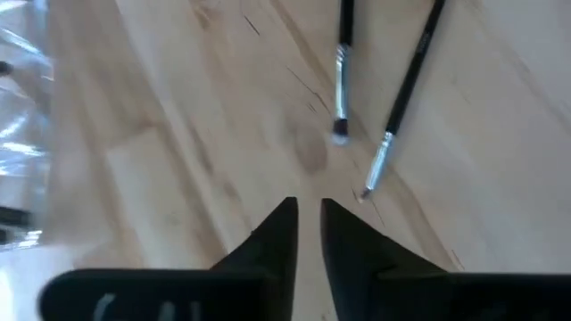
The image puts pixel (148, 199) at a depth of 168 millimeters.
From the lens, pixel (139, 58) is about 187 millimeters away.
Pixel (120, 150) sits 177 millimeters from the camera.
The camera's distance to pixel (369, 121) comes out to 154 millimeters.
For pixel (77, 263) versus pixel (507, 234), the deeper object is pixel (77, 263).
